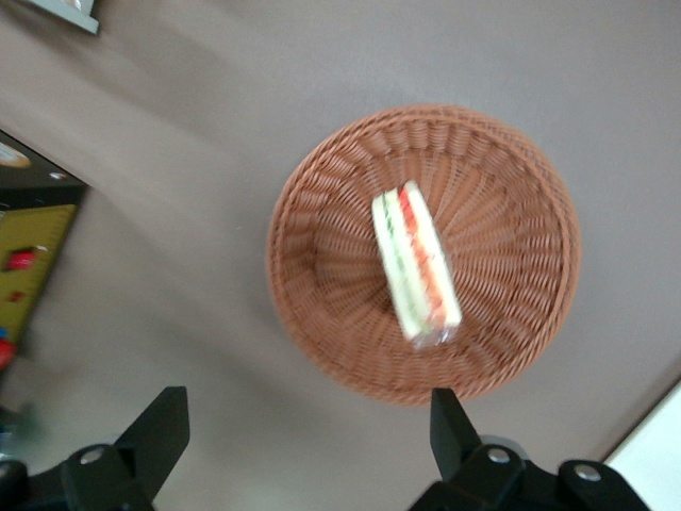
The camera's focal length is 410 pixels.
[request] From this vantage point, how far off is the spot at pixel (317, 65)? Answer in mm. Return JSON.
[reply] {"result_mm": 416}
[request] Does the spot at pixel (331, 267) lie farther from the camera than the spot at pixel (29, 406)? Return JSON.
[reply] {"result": false}
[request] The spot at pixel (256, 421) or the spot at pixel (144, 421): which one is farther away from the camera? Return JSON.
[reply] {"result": "spot at pixel (256, 421)"}
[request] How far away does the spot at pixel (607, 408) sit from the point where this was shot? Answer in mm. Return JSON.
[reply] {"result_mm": 462}
